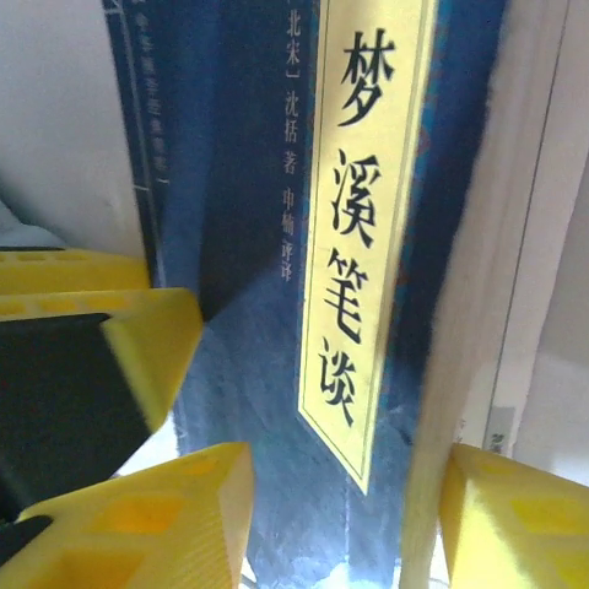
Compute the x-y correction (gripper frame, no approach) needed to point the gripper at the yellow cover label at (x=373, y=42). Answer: right 0.4 centimeters / up 7.4 centimeters
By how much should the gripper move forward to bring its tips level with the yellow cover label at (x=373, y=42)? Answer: about 1.3 centimeters
